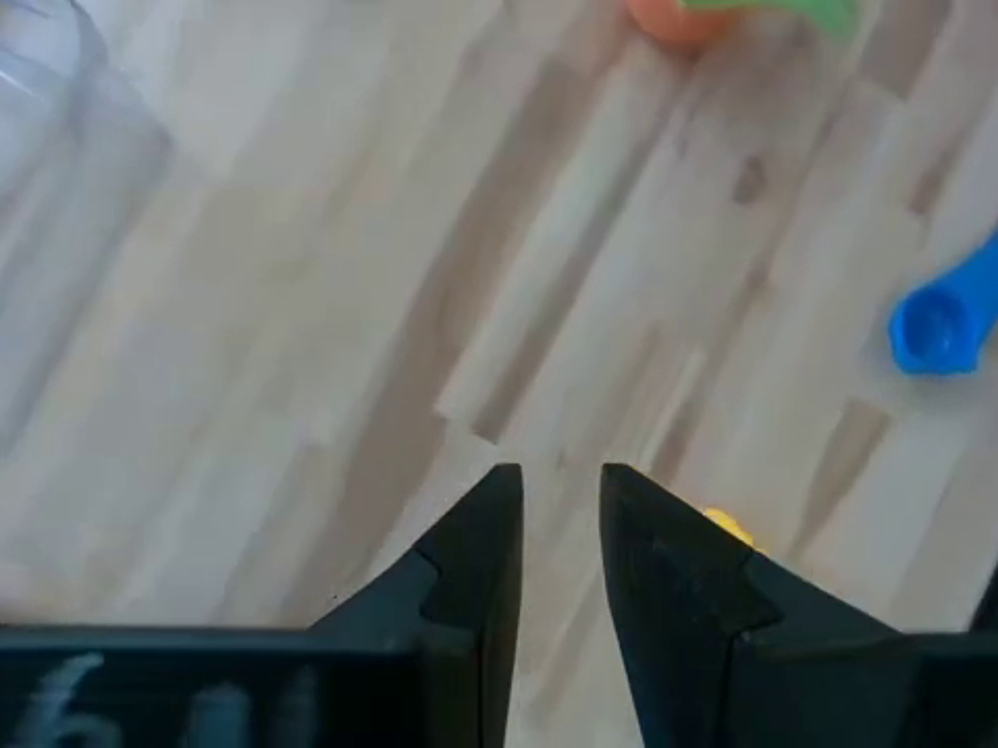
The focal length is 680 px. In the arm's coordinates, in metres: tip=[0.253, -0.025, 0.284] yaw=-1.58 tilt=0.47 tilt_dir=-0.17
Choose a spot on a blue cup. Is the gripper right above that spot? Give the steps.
Blue cup: at (949, 312)
Going straight down, the gripper lands at: (488, 468)
Error right in the image ≈ 0.284 m
Error up in the image ≈ 0.094 m
Image right, in the arm's axes = (cos(yaw), sin(yaw)) = (cos(-1.58), sin(-1.58)) = (-0.009, -1.000)
Image up, in the arm's axes = (-sin(yaw), cos(yaw)) = (1.000, -0.009)
Move = error right * image right + error up * image up = 0.284 * (-0.009, -1.000) + 0.094 * (1.000, -0.009) = (0.091, -0.285) m
Goal = tip + move = (0.253, -0.025) + (0.091, -0.285) = (0.344, -0.310) m
Length of the move = sqrt(0.091^2 + (-0.285)^2) = 0.299 m
Lined up (within 0.02 m)? 0.299 >= 0.02, so no
